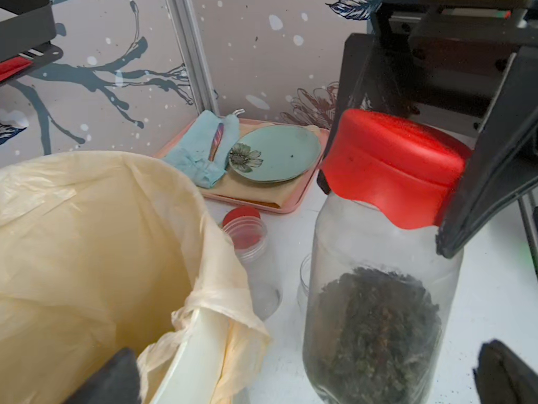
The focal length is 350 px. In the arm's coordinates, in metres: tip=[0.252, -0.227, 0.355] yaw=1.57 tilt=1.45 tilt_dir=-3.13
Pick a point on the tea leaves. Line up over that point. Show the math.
Tea leaves: pixel (373, 343)
Going straight down, the gripper lands: below the image
Gap right in the image ≈ 0.024 m
Gap up in the image ≈ 0.037 m
Image right, in the arm's axes = (cos(yaw), sin(yaw)) = (cos(1.57), sin(1.57)) = (0.001, 1.000)
Image up, in the arm's axes = (-sin(yaw), cos(yaw)) = (-1.000, 0.001)
Move = gap right × image right + gap up × image up = 0.024 × (0.001, 1.000) + 0.037 × (-1.000, 0.001) = (-0.037, 0.024) m
Target = tip + move = (0.252, -0.227) + (-0.037, 0.024) = (0.215, -0.203) m
Length of the move = √((-0.037)² + 0.024²) = 0.044 m
Already lined up (within 0.02 m)? 0.044 ≥ 0.02, so no
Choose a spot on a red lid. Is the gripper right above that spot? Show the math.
Red lid: pixel (393, 163)
Going straight down, the gripper lands: below the image
Gap right in the image ≈ 0.037 m
Gap up in the image ≈ 0.062 m
Image right, in the arm's axes = (cos(yaw), sin(yaw)) = (cos(1.57), sin(1.57)) = (0.001, 1.000)
Image up, in the arm's axes = (-sin(yaw), cos(yaw)) = (-1.000, 0.001)
Move = gap right × image right + gap up × image up = 0.037 × (0.001, 1.000) + 0.062 × (-1.000, 0.001) = (-0.062, 0.037) m
Target = tip + move = (0.252, -0.227) + (-0.062, 0.037) = (0.190, -0.190) m
Length of the move = √((-0.062)² + 0.037²) = 0.072 m
Lined up (within 0.02 m)? 0.072 ≥ 0.02, so no
